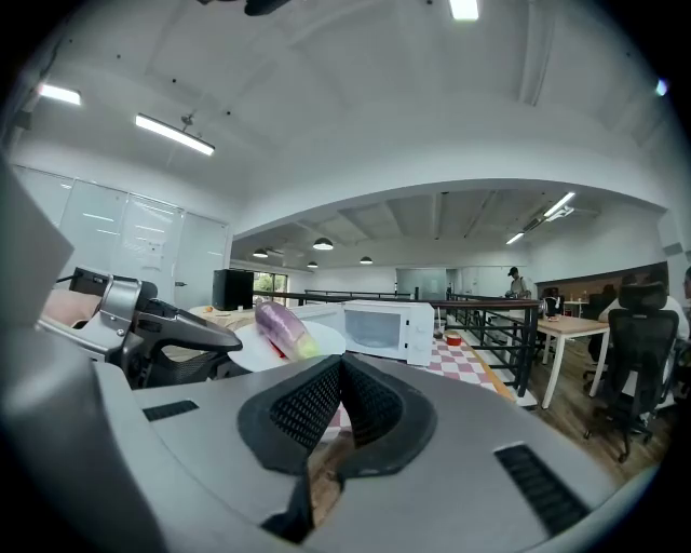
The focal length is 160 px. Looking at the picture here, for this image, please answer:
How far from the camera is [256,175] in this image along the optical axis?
3.05m

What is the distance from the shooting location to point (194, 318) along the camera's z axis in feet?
0.40

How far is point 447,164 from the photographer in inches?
52.87

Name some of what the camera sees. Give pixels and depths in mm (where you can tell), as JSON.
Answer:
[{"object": "microwave", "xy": [383, 331], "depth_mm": 727}, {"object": "eggplant", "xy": [283, 328], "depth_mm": 182}, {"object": "black railing", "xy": [486, 324]}]

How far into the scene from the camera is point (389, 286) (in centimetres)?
609.1

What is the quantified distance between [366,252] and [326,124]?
4932mm

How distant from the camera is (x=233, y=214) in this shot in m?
3.04

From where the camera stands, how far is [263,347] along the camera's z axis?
0.616 feet

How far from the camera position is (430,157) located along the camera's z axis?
1436mm

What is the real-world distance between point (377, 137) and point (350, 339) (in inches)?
93.19

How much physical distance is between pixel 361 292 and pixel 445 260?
3.42 metres

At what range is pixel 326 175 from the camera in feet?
6.83

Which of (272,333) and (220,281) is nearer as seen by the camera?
(272,333)

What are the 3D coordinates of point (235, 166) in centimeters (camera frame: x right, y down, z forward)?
(-228.6, -222.9, 270.9)

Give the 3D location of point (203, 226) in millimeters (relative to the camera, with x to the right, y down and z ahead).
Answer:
(-2751, -903, 2541)

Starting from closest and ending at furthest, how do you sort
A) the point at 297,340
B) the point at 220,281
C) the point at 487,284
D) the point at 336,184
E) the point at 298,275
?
the point at 297,340 < the point at 220,281 < the point at 336,184 < the point at 487,284 < the point at 298,275

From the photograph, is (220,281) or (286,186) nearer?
(220,281)

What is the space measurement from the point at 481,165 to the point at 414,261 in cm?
491.0
